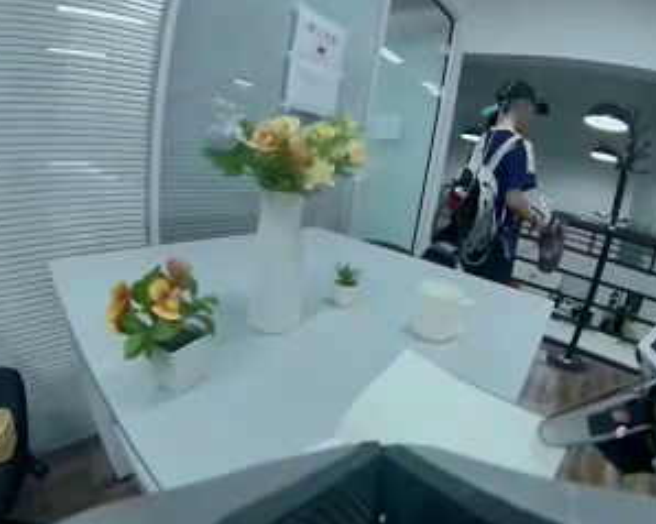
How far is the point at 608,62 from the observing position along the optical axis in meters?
1.580

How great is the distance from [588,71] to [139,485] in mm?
3367

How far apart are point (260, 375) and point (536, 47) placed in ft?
8.973

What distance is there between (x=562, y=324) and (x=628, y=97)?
2.733 meters

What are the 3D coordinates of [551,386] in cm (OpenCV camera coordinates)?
(133.7, 76.0, 164.8)

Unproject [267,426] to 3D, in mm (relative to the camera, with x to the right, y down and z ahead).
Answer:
(-72, 183, 353)

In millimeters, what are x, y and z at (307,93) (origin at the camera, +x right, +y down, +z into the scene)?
(-109, -759, 1432)

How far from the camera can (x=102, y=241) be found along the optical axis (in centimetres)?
101.8

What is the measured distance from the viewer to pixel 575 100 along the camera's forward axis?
9.787ft

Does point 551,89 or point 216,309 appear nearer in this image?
point 216,309

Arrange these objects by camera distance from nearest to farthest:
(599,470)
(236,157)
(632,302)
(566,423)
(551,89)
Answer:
(566,423) → (236,157) → (599,470) → (632,302) → (551,89)

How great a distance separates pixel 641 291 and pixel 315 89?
3.275 meters

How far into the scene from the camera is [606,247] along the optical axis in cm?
159.4

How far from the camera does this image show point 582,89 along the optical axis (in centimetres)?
290.1

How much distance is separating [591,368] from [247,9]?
2.862m

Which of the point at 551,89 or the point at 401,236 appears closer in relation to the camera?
the point at 401,236

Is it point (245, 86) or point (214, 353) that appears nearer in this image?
point (214, 353)

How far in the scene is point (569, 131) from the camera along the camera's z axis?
3.092 meters

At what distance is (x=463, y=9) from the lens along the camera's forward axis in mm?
2081

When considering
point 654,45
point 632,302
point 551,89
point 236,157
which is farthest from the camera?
point 551,89

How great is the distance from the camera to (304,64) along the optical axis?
4.493 ft

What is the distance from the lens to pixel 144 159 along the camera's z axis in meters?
1.054

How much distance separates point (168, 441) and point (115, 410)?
85 millimetres
